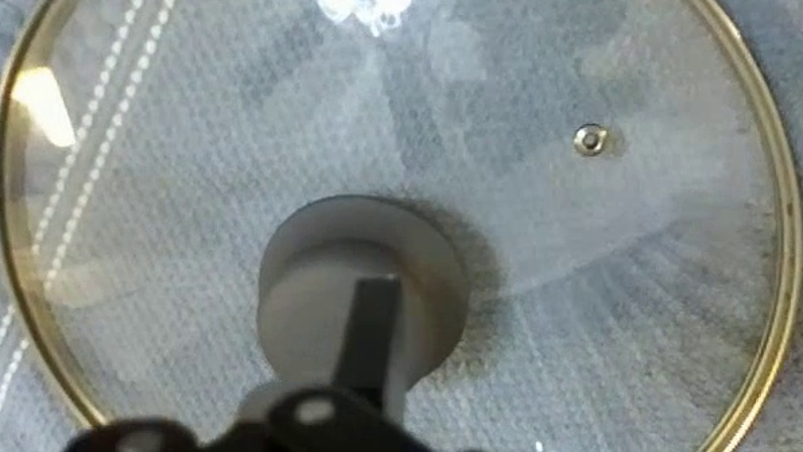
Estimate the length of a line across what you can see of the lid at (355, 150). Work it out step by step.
True span ≈ 25.9 cm
Edges: (8, 78), (799, 244)
Apparent span = √((799 − 8)² + (244 − 78)²) = 808 px
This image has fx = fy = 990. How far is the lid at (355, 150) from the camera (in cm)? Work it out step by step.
Depth = focal length × true span ÷ apparent span = 990 × 25.9 ÷ 808 = 31.7 cm
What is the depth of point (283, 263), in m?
0.286
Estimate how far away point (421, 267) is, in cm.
28.3
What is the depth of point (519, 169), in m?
0.312
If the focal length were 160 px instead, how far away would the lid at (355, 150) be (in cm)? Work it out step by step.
Depth = focal length × true span ÷ apparent span = 160 × 25.9 ÷ 808 = 5.1 cm
